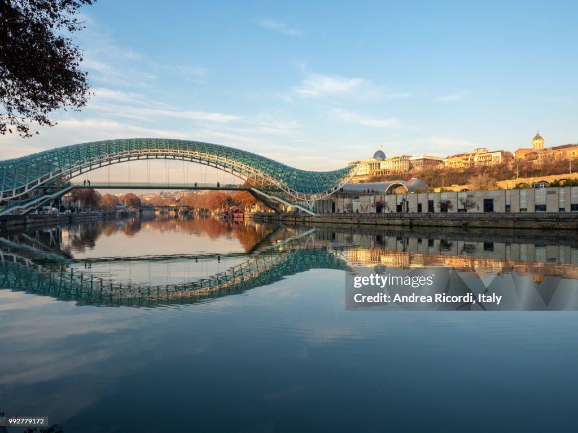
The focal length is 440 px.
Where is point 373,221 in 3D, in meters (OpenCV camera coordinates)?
(10.86, 0.69, 55.62)

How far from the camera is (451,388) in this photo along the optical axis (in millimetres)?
6012

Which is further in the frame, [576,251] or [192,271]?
[576,251]

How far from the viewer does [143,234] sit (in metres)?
48.6

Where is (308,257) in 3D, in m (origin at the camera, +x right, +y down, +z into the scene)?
(1.02, 2.17, 22.75)

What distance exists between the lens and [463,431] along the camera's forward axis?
16.1ft

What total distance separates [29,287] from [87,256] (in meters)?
10.5

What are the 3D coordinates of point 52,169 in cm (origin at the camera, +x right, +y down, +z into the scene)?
(-3650, -727, 6706)

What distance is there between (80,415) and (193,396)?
1362 millimetres

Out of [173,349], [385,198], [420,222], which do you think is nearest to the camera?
[173,349]

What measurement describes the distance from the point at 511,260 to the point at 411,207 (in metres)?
47.0

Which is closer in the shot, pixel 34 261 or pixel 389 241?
pixel 34 261

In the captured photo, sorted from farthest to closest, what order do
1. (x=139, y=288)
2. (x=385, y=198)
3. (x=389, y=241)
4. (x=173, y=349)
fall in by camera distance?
(x=385, y=198), (x=389, y=241), (x=139, y=288), (x=173, y=349)

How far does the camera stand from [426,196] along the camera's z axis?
209 feet

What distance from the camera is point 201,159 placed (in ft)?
241

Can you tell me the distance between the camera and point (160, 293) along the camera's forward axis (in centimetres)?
1329

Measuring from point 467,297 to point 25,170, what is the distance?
231 ft

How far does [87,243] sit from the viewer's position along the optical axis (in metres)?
34.9

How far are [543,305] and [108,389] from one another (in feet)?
33.2

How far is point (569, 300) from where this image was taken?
11.5 meters

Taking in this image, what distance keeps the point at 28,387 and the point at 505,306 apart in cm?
1015

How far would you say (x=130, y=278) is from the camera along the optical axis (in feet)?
53.7

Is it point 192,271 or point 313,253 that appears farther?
point 313,253
